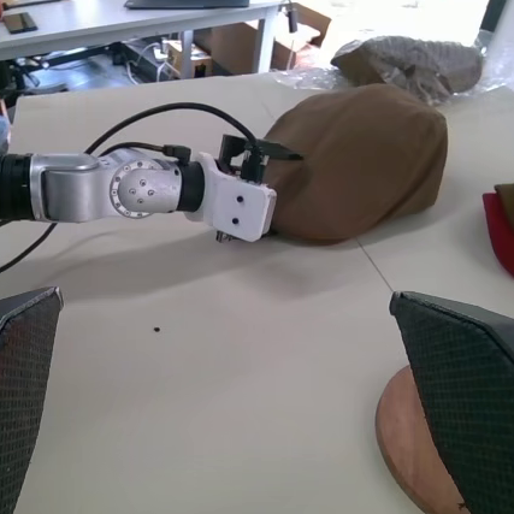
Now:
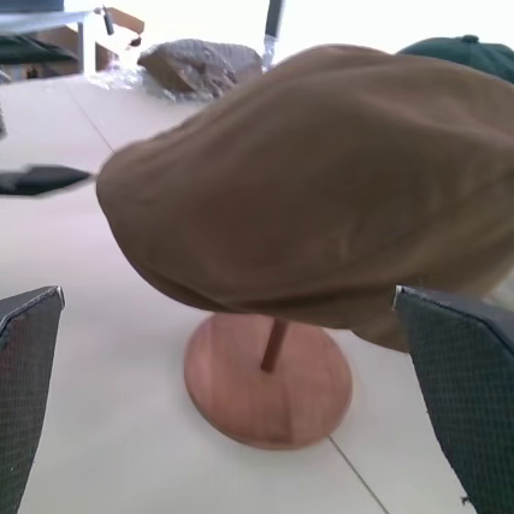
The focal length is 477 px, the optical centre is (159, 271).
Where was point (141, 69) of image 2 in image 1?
[333, 69]
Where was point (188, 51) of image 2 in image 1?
[396, 50]
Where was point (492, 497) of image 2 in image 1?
on the gripper
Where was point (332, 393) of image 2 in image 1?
out of view
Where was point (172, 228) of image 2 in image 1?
moved
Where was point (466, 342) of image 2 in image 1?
on the gripper
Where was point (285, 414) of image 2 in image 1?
hidden
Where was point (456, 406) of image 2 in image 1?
on the gripper
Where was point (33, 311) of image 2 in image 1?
on the gripper
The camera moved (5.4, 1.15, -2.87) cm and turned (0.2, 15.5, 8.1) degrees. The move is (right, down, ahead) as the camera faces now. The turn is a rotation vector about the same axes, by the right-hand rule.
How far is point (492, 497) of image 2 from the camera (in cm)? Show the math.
Same point in image 1: it moves with the camera, so can't triangulate
Depth by eye ≈ 7.0 cm
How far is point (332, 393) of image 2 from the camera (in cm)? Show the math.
Same point in image 1: out of view, so can't triangulate
Depth by eye ≈ 39.0 cm
